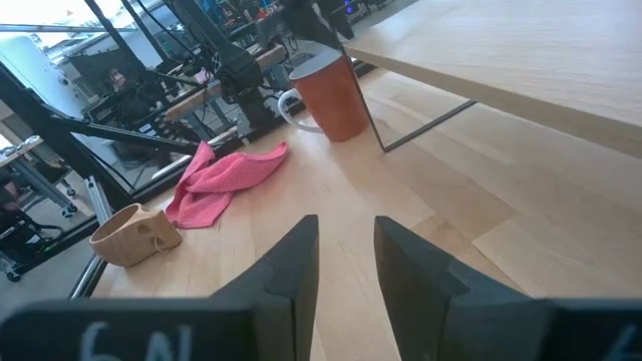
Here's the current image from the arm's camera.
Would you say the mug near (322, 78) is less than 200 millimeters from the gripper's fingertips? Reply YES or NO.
NO
